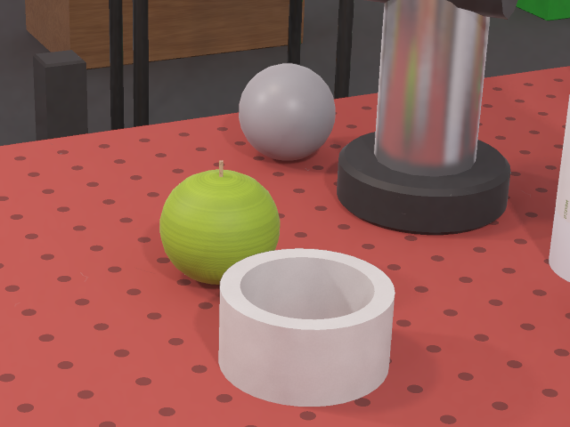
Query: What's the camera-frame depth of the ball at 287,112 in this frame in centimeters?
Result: 103.6 cm.
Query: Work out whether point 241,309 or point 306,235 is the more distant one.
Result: Point 306,235.
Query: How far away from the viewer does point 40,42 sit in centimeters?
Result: 359.0 cm.
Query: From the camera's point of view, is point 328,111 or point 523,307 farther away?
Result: Point 328,111.
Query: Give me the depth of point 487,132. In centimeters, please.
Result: 115.3 cm.
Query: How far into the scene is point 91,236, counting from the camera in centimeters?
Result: 94.7 cm.
